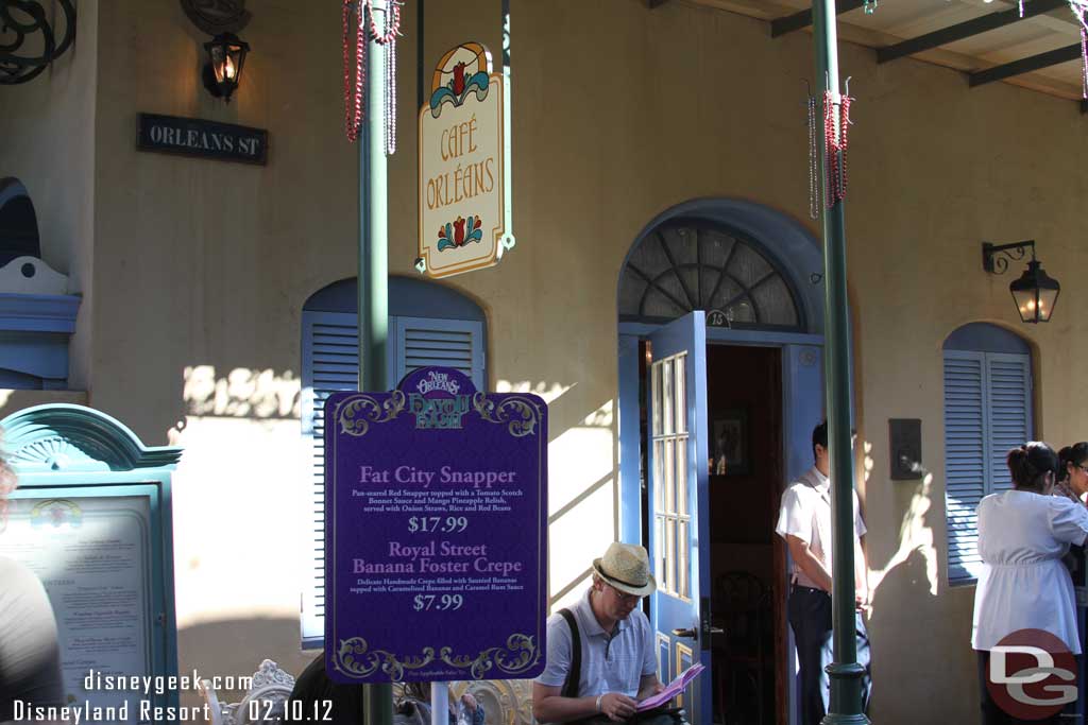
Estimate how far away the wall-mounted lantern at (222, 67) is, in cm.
566.0
